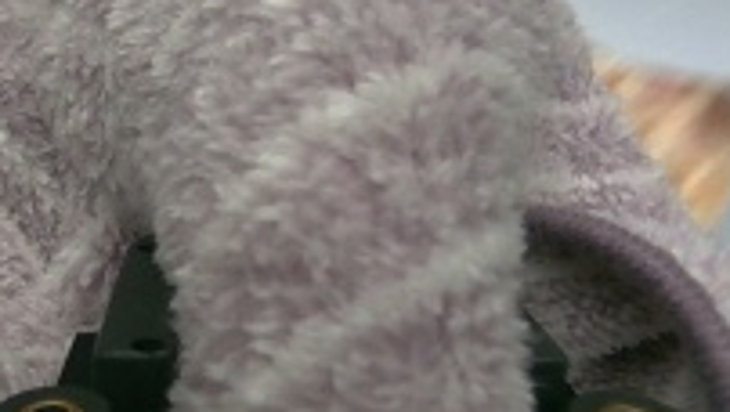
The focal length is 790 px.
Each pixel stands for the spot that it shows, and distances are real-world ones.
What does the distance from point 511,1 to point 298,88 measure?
29mm

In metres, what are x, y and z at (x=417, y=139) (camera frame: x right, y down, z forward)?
(0.004, -0.006, 0.072)

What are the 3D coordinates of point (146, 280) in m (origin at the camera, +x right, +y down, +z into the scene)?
(-0.024, 0.008, 0.085)

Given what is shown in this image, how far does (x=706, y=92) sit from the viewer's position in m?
0.14

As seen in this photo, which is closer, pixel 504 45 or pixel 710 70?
pixel 504 45

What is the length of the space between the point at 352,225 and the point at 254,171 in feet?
0.03

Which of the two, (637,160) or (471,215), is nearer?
(471,215)

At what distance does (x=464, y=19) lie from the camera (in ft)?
0.27

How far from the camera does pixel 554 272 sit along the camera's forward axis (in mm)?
96

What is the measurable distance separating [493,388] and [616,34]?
0.12m

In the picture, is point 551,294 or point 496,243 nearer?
point 496,243

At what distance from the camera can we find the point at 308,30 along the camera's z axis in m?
0.08

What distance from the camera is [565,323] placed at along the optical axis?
0.10 metres

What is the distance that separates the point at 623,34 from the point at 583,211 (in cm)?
9.1

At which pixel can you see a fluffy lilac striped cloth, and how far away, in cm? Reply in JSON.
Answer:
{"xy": [265, 178], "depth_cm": 6.9}

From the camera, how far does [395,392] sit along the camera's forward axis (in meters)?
0.06

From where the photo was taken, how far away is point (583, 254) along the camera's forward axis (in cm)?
9.3

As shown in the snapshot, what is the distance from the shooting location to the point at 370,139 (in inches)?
2.79
